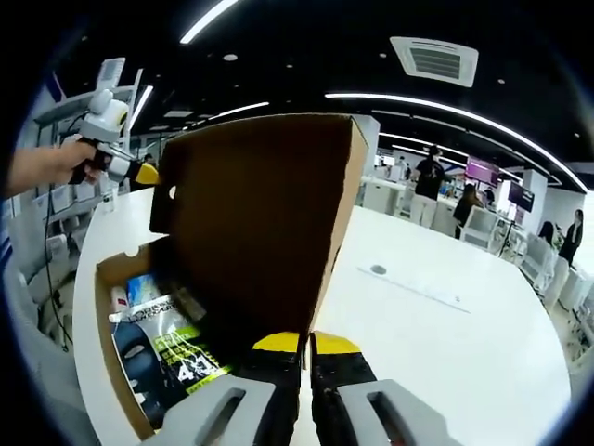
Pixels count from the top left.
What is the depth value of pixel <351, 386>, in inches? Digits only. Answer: 2.2
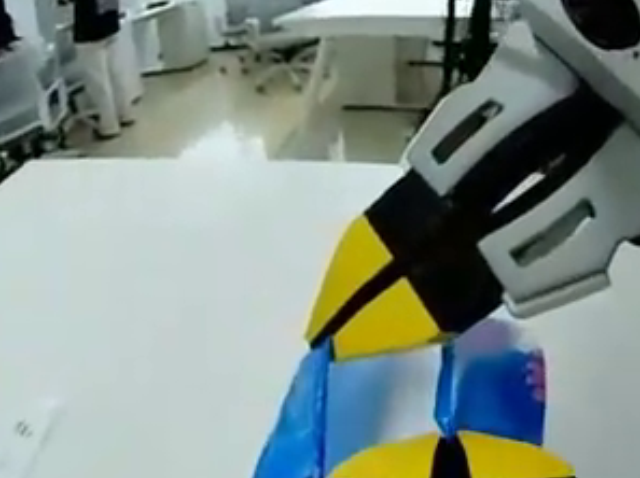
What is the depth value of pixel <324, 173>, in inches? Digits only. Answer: 23.8
